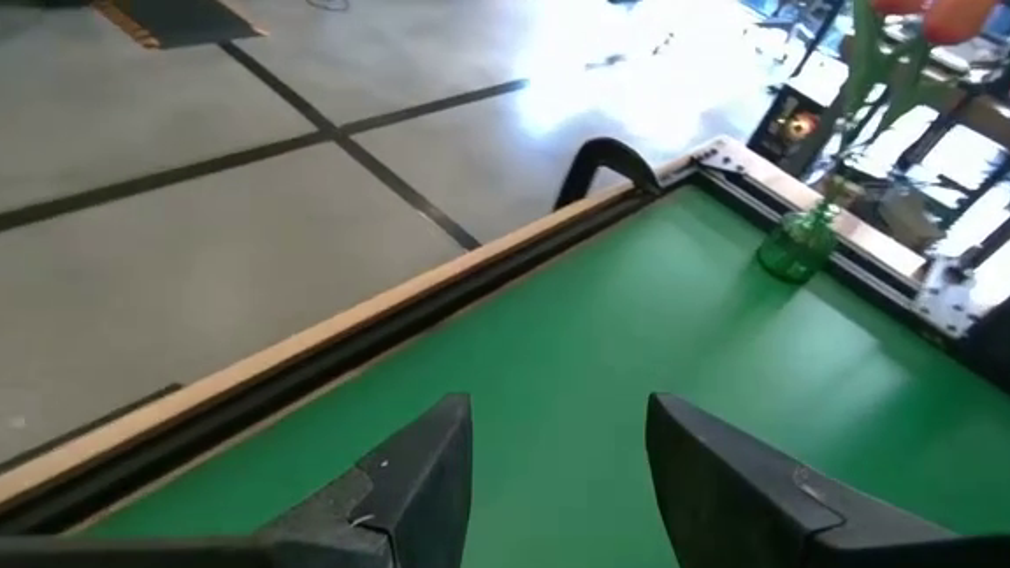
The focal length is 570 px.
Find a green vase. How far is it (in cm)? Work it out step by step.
Position in the image: (796, 247)
Edge pixels: (778, 226), (823, 265)
Size in the image = √((823 − 778)² + (265 − 226)²) = 60 px
Actual size ≈ 6.1 cm
Distance from the camera = focal length × actual size ÷ size in the image = 570 × 6.1 ÷ 60 = 58.0 cm
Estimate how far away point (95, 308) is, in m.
1.337
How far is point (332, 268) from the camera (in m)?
1.618
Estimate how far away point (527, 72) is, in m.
2.897
